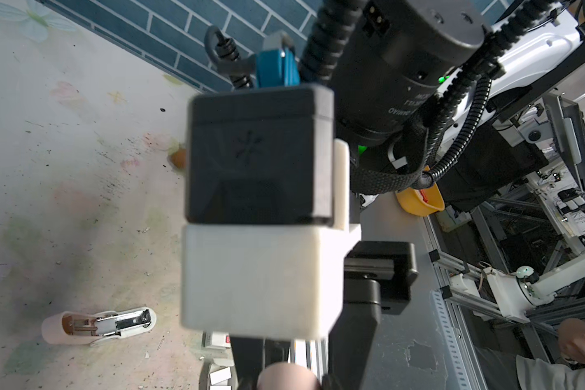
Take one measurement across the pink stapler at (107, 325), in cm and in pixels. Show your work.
Actual size ≈ 11.1 cm
Endpoints: (41, 330), (156, 323)
Apparent size = √((156 − 41)² + (330 − 323)²) = 115 px
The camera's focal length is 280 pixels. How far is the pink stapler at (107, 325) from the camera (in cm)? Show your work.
Depth = focal length × actual size ÷ apparent size = 280 × 11.1 ÷ 115 = 27.0 cm
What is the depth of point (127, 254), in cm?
35.1
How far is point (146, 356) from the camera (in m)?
0.314
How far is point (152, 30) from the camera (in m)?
0.541
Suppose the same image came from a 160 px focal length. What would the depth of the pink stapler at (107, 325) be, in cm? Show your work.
Depth = focal length × actual size ÷ apparent size = 160 × 11.1 ÷ 115 = 15.4 cm
